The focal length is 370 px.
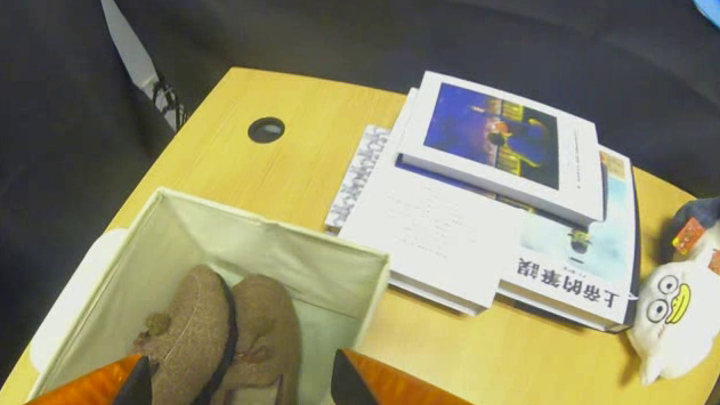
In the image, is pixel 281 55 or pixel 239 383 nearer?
pixel 239 383

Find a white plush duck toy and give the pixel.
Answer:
[686, 297]

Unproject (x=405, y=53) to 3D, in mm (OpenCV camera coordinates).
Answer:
(91, -277, 575)

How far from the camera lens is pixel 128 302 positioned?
25.1 cm

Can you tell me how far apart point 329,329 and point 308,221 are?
0.160m

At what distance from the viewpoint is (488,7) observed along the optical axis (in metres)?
0.460

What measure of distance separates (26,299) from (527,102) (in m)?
1.145

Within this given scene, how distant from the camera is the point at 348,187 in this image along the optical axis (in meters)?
0.450

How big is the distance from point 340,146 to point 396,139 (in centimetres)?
12.4

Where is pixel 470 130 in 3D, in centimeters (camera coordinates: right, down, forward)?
(13.2, -9.2, 41.5)

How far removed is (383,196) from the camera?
0.394m

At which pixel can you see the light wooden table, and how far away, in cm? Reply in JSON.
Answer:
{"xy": [526, 371], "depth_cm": 35.2}

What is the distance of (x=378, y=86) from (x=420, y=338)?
1.571 ft

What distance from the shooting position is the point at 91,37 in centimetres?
59.0

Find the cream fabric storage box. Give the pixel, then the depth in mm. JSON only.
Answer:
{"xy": [286, 251], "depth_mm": 289}

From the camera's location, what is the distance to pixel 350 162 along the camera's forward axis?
52.6 centimetres

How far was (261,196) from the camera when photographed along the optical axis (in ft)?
1.608

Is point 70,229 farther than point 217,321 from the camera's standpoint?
Yes

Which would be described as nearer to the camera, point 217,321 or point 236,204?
point 217,321

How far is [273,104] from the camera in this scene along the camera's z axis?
2.004 feet
